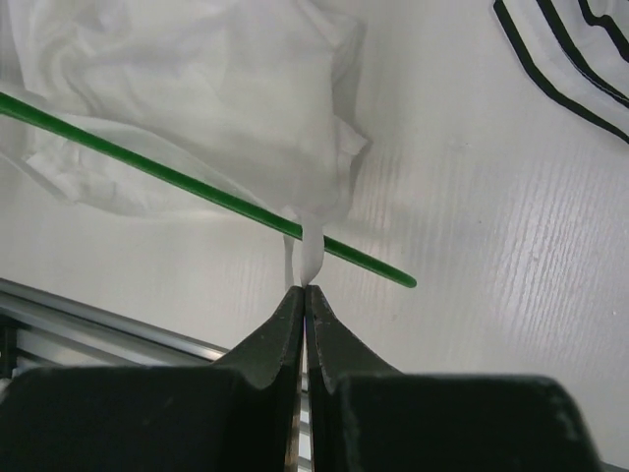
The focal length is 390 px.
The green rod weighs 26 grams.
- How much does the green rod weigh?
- The green rod weighs 26 grams.
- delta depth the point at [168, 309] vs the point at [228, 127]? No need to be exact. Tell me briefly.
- Close to 58 millimetres.
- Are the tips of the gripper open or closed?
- The tips of the gripper are closed together.
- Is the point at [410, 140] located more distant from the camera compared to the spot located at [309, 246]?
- yep
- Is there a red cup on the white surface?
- No, there is no red cup on the white surface.
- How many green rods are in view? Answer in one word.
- One
